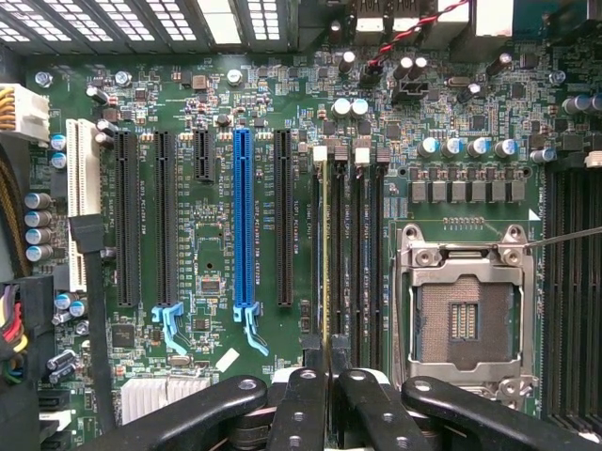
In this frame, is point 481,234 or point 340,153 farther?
point 481,234

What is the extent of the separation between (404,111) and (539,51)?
3.17 inches

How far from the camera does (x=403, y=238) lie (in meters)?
0.199

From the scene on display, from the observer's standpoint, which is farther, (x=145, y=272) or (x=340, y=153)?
(x=145, y=272)

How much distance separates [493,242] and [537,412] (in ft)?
0.321

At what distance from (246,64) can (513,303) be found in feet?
0.635

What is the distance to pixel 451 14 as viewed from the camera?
0.555 feet

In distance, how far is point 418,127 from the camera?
7.82 inches

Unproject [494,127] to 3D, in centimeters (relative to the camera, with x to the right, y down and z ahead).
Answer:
(10.5, -5.6, 19.9)

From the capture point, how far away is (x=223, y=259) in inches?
7.89

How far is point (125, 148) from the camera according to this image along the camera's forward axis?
0.191 meters

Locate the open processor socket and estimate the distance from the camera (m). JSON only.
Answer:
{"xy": [464, 314], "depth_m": 0.199}

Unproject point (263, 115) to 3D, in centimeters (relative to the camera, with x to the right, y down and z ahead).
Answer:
(-1.9, -6.2, 19.8)

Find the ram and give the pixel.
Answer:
(326, 245)

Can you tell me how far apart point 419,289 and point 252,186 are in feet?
0.343

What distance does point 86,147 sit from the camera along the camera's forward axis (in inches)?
7.33

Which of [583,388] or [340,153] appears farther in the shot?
[583,388]

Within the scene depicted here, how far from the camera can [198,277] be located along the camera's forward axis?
20.1 centimetres

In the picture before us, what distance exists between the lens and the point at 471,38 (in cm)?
17.4
